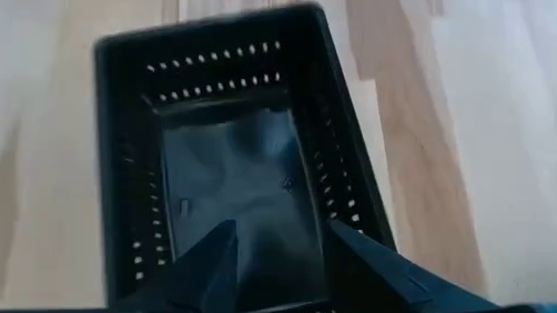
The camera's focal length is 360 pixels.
The horizontal offset in the image from the tool tip to the black basket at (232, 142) is 21 millimeters left.
